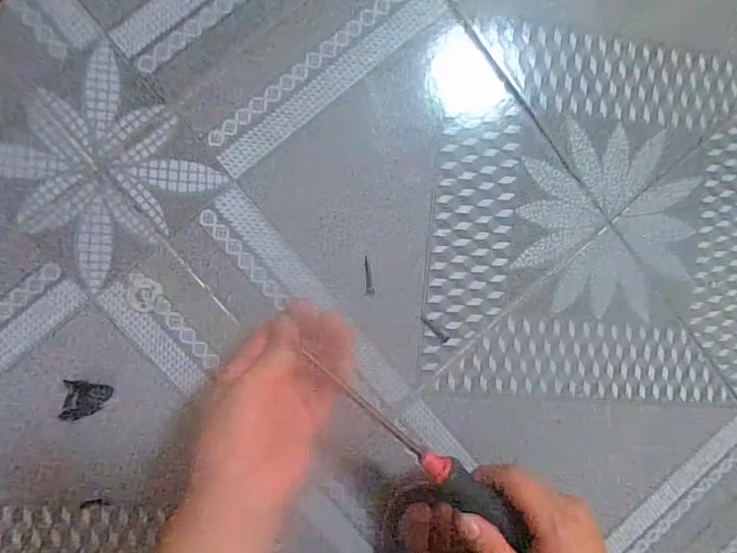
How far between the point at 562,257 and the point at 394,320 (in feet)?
0.529

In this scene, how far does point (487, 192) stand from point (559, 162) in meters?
0.071

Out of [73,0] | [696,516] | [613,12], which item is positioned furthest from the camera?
[696,516]

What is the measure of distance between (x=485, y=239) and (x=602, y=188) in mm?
118

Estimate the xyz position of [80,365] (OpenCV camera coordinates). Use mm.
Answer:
(-223, 69, 370)

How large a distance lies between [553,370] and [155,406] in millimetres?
341

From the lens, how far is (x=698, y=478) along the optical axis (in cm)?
46.5

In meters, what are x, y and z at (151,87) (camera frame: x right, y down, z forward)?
(-0.167, -0.145, 0.367)

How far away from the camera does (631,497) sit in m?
0.452

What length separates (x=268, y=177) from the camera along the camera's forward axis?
38.7 cm

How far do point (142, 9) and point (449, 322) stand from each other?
34.8cm

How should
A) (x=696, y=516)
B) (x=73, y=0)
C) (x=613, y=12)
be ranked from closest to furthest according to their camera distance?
1. (x=73, y=0)
2. (x=613, y=12)
3. (x=696, y=516)

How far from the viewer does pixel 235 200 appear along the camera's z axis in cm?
38.4

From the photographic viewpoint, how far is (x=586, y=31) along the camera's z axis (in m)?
0.417

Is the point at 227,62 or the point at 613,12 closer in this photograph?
the point at 227,62

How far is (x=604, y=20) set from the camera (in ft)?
1.377

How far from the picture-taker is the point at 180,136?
0.373 metres

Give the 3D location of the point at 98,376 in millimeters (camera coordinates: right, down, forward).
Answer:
(-210, 78, 374)

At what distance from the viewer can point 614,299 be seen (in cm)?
43.7

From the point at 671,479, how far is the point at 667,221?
9.73 inches

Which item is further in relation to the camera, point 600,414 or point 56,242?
point 600,414

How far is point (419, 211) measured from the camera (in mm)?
408

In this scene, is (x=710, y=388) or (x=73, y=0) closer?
(x=73, y=0)
